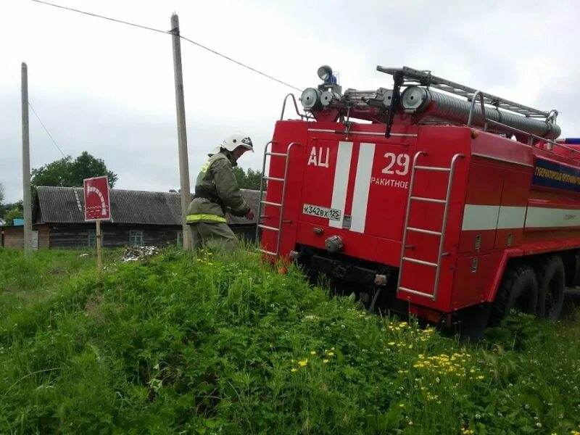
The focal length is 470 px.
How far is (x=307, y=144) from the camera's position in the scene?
552cm

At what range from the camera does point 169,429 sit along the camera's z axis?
2627 mm

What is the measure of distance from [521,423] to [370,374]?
0.98 metres

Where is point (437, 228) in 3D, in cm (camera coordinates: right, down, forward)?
(137, 10, 437)

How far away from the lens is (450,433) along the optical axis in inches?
112

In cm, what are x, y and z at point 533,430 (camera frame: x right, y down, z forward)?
(150, 131, 289)

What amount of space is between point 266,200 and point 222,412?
3452 millimetres

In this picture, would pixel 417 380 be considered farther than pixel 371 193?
No

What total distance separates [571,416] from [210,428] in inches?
91.4

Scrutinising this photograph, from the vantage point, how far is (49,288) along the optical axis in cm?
586

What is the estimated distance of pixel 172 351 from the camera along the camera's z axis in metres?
3.31

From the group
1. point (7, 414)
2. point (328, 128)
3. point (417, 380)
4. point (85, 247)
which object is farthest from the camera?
point (85, 247)

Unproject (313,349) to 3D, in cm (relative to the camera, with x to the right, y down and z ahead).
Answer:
(17, 97, 346)

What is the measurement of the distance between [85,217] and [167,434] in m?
3.42

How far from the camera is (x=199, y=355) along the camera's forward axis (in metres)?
3.27

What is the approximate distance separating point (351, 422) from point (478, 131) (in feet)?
9.35

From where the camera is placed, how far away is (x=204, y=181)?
5.84 m

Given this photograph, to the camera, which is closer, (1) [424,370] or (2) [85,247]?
(1) [424,370]

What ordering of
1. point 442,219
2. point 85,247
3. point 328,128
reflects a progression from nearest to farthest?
point 442,219
point 328,128
point 85,247

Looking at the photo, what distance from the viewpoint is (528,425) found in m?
2.96

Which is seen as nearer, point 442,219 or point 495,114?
point 442,219

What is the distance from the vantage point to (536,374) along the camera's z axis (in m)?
3.56

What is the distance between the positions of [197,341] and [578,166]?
6.18m
